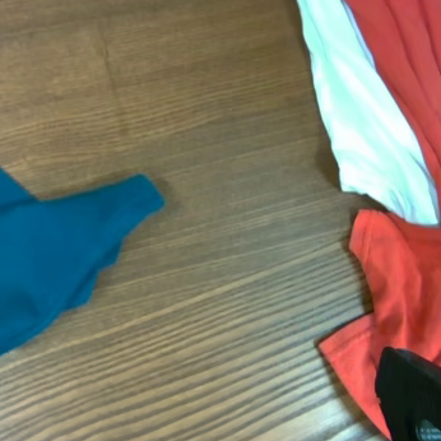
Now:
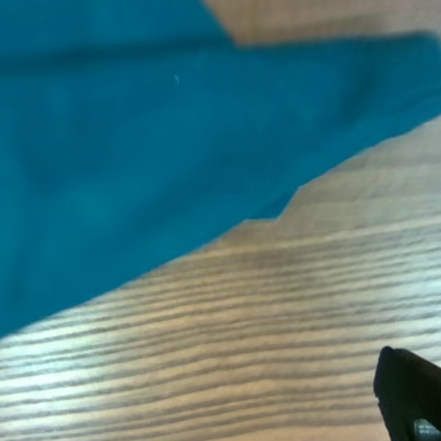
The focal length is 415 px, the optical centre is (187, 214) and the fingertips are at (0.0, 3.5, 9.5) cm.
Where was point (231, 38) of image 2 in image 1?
[36, 198]
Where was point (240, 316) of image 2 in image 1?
[77, 395]
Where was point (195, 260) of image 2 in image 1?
[37, 358]
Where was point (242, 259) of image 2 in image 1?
[71, 351]
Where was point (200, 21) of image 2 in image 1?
[17, 193]
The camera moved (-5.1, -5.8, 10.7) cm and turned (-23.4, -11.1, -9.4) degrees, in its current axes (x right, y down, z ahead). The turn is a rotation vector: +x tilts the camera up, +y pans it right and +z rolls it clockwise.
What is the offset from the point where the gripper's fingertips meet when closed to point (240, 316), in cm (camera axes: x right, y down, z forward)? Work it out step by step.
In image 1: (77, 395)
Lens distortion: small
Without the rotation = (77, 395) rotated by (23.4, 11.1, 9.4) degrees = (154, 201)
Disparity in y = 201 - 316 = -115 px
Pixels from centre = 201 - 214 = -13 px
Depth = (focal length · move down - pixels from centre · move ahead) / disparity = (415 · (-5.8) - (-13) · 10.7) / (-115) = (-2407 - (-139.1)) / (-115) = -2267.9 / (-115) = 19.7 cm
Right of the camera = (x - centre x) · depth / focal length = (240 - 187) · 19.7 / 415 = 2.5 cm
Down from the camera = (y - centre y) · depth / focal length = (316 - 214) · 19.7 / 415 = 4.8 cm
From the fingertips = (right, down, depth) - fingertips = (2.5, 4.8, 19.7) - (0.0, 3.5, 9.5) = (2.5, 1.3, 10.2) cm
If I closed now, would that point be between the fingertips? no
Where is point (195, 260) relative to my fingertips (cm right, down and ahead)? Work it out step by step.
In image 1: (37, 358)
Lens distortion: small
Without the rotation = (37, 358) rotated by (23.4, 11.1, 9.4) degrees = (122, 163)
Disparity in y = 163 - 260 = -97 px
Pixels from centre = 163 - 214 = -51 px
Depth = (focal length · move down - pixels from centre · move ahead) / disparity = (415 · (-5.8) - (-51) · 10.7) / (-97) = (-2407 - (-545.7)) / (-97) = -1861.3 / (-97) = 19.2 cm
Right of the camera = (x - centre x) · depth / focal length = (195 - 187) · 19.2 / 415 = 0.4 cm
Down from the camera = (y - centre y) · depth / focal length = (260 - 214) · 19.2 / 415 = 2.1 cm
From the fingertips = (right, down, depth) - fingertips = (0.4, 2.1, 19.2) - (0.0, 3.5, 9.5) = (0.4, -1.4, 9.7) cm
If I closed now, would that point be between the fingertips? no
